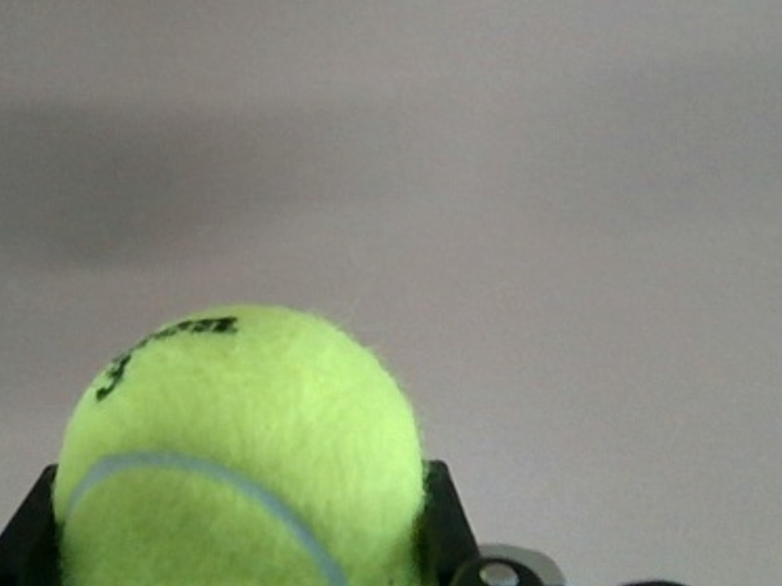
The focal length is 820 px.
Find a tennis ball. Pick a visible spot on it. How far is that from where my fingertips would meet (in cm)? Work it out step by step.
Where the fingertips would meet: at (245, 494), depth ≈ 16.4 cm
Tennis ball: at (240, 490), depth ≈ 12.3 cm
Ahead = object depth − fingertip depth = 12.3 − 16.4 = -4.1 cm
Right of the fingertips ≈ 0.2 cm
Down from the fingertips ≈ -1.6 cm
Total distance = √(ahead² + right² + down²) = √((-4.1)² + 0.2² + (-1.6)²) = 4.4 cm
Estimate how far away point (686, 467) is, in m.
0.40
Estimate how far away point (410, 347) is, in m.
0.35
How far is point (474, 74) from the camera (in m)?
0.29
